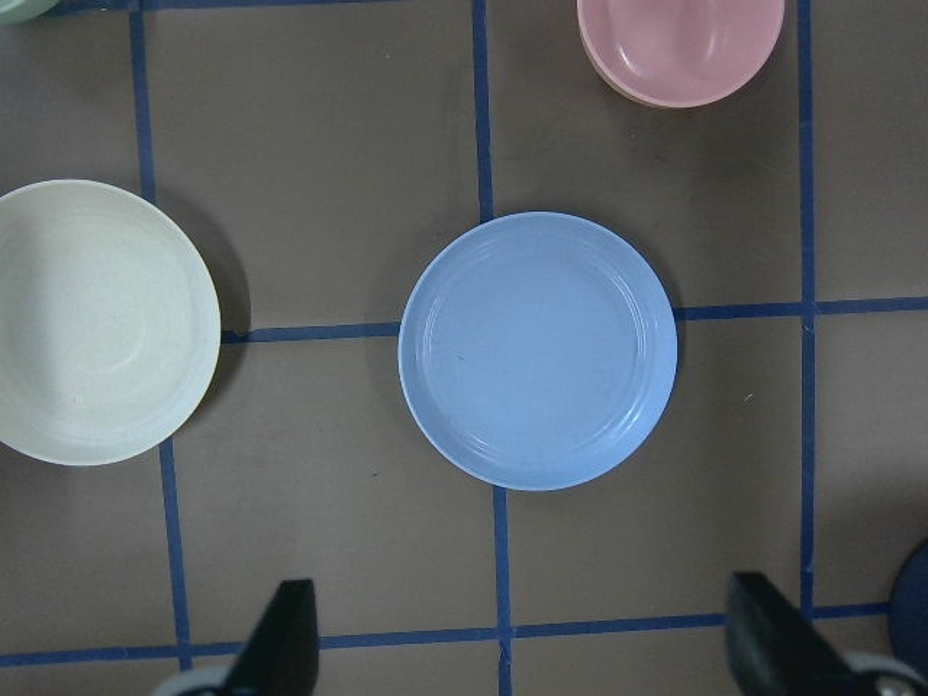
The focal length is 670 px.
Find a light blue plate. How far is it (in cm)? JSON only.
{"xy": [540, 332], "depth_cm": 49.9}
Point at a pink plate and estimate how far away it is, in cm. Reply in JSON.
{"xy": [661, 51], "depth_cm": 48.3}
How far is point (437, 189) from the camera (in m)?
0.494
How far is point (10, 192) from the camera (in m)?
0.485
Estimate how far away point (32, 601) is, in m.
0.511
